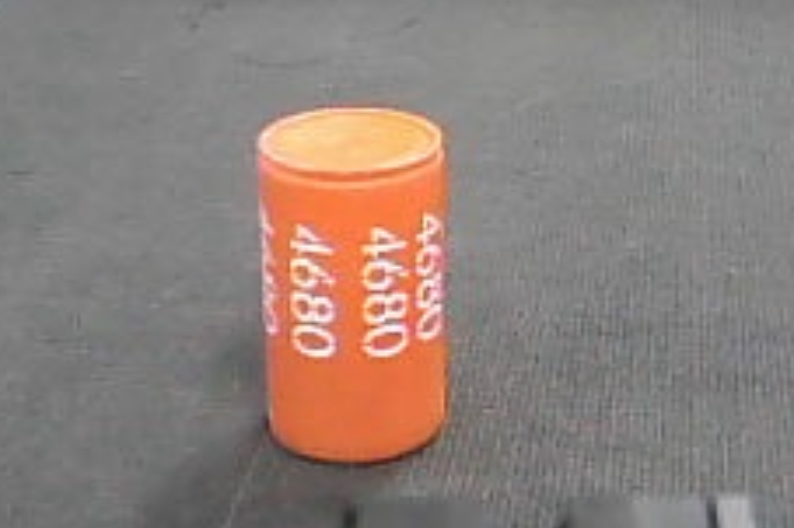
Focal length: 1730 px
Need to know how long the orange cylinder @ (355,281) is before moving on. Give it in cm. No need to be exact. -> I'd guess 9cm.
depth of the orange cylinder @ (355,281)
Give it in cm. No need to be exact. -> Around 42cm.
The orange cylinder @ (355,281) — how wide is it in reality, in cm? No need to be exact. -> Probably around 4cm.
